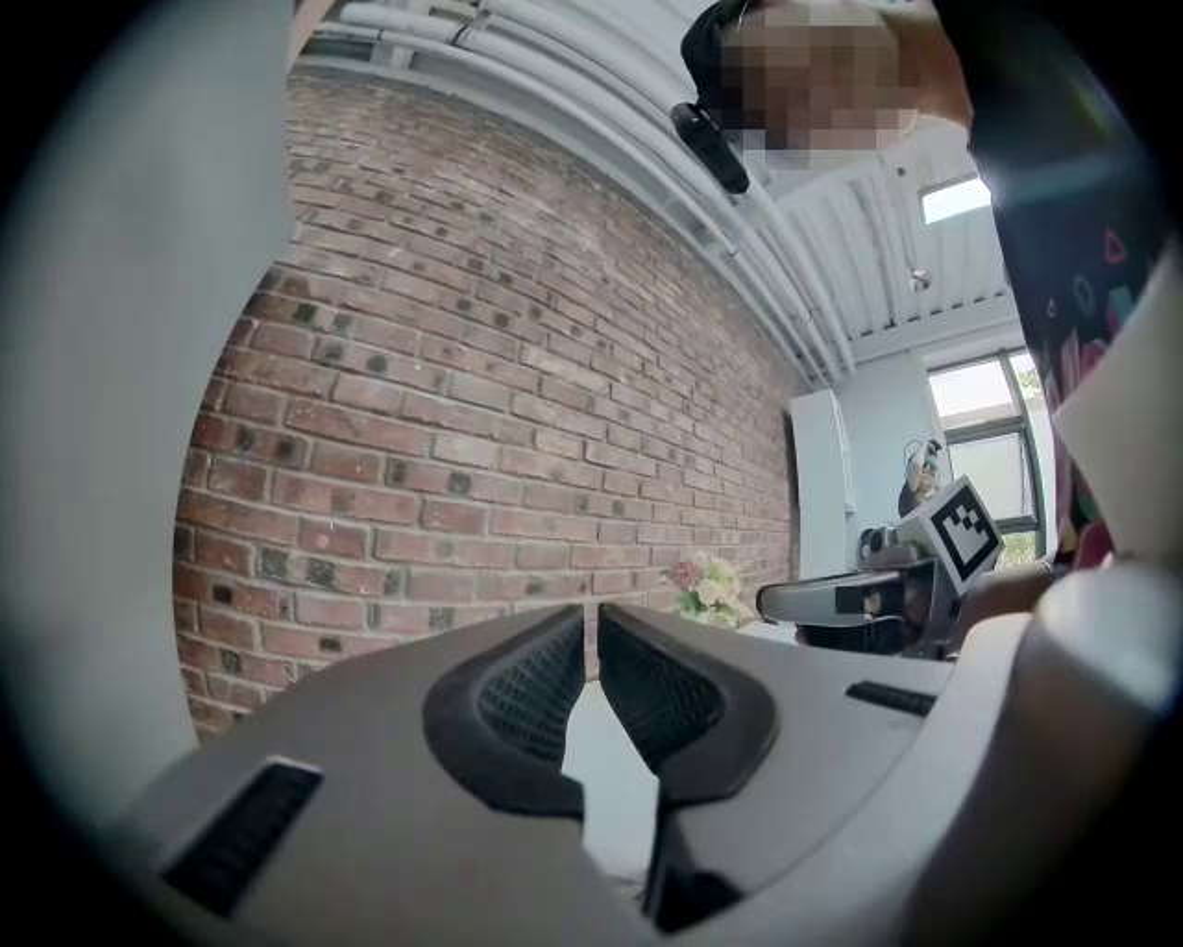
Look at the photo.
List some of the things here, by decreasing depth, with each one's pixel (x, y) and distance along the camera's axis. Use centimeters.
white cabinet: [823, 465]; 132.7 cm
flower bouquet: [708, 587]; 45.2 cm

